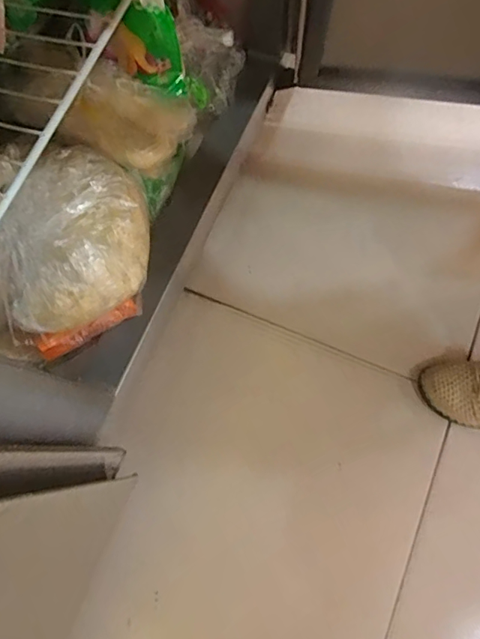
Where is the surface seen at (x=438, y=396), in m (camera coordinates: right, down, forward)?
(0.282, 0.109, 0.681)

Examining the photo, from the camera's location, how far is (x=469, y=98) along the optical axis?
2.200ft

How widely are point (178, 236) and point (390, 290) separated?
1.225 feet

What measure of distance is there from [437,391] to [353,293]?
0.199m

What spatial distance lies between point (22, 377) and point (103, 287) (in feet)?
0.548

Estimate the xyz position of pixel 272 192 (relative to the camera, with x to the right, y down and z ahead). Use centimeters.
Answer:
(5.6, -22.3, 80.8)

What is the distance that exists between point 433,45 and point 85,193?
519mm

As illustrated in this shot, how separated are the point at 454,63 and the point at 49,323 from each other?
642 millimetres

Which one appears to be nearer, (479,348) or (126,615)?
(126,615)

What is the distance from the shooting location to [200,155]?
0.640 m

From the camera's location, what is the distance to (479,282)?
0.774 m

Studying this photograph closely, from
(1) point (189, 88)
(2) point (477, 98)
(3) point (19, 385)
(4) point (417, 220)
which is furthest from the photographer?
(4) point (417, 220)

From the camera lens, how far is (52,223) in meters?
0.485

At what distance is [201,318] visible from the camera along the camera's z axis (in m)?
0.844

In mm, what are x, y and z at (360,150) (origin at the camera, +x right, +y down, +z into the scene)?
(214, -302, 824)

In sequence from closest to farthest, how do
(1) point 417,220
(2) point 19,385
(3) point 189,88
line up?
(2) point 19,385 → (3) point 189,88 → (1) point 417,220

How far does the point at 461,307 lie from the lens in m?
0.761

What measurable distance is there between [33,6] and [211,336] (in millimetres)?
557

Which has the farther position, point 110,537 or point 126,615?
point 110,537

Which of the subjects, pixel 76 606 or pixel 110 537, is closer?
pixel 76 606

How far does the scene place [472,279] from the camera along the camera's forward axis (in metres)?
0.777

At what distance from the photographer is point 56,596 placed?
650 millimetres

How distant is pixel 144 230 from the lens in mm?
532
